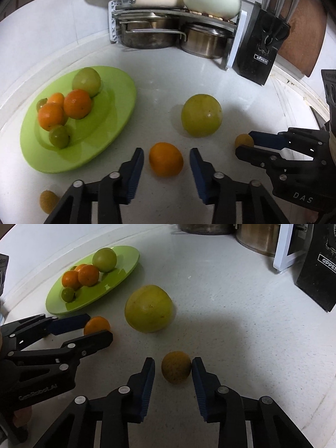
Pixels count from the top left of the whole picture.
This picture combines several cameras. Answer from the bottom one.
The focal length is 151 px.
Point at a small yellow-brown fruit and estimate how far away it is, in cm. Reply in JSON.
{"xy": [176, 367], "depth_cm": 11.3}
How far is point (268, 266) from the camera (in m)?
0.23
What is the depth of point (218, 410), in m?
0.07
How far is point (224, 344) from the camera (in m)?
0.15
